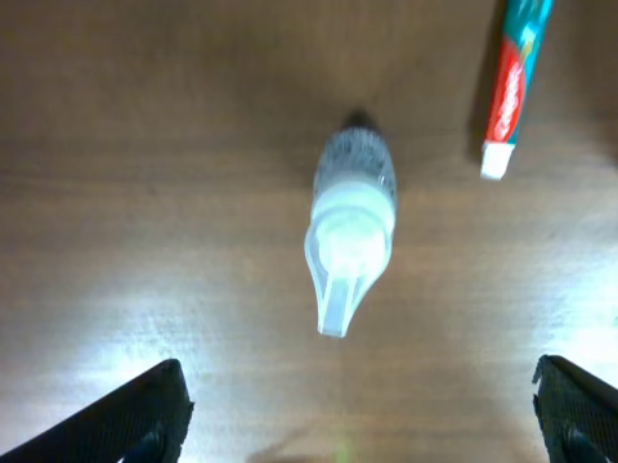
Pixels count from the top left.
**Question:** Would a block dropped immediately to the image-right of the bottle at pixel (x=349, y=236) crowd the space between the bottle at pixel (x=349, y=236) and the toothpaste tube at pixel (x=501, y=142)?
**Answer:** yes

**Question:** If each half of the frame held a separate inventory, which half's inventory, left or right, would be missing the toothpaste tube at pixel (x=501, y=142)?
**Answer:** left

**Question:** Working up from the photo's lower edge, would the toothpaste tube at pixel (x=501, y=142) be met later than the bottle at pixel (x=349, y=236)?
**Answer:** yes

